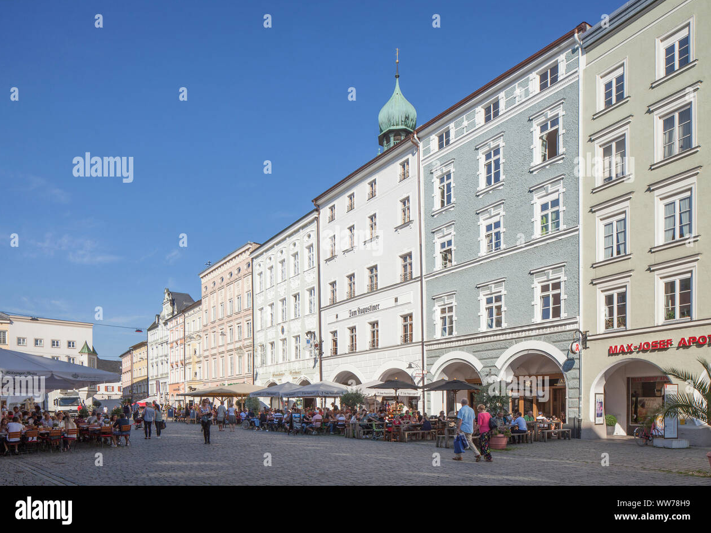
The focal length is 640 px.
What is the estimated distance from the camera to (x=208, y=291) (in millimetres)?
69430

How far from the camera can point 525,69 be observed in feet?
94.8

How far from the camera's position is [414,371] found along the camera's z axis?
33572 mm

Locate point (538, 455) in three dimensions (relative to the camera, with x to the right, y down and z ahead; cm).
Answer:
(543, 559, 1913)

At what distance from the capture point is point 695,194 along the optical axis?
2185 cm

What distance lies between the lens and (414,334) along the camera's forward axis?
3539 centimetres

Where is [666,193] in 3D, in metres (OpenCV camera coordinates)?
(11.01, -2.58, 22.86)

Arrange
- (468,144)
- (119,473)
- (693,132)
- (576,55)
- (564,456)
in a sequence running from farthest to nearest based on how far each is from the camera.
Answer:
1. (468,144)
2. (576,55)
3. (693,132)
4. (564,456)
5. (119,473)

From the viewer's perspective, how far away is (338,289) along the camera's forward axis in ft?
144

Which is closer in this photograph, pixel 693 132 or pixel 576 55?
pixel 693 132

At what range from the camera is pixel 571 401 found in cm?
2561

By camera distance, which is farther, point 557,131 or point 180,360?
point 180,360

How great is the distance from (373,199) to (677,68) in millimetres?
20333

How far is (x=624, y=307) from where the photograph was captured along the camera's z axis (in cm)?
2414

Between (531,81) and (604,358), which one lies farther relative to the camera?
(531,81)

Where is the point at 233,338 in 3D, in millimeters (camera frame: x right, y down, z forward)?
(-11743, 6883, 61850)

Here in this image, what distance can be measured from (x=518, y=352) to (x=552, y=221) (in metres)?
5.91

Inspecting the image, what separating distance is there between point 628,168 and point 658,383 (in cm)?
821

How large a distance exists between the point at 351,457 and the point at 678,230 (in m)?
13.7

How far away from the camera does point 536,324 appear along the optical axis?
27422 millimetres

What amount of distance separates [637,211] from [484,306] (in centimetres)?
901
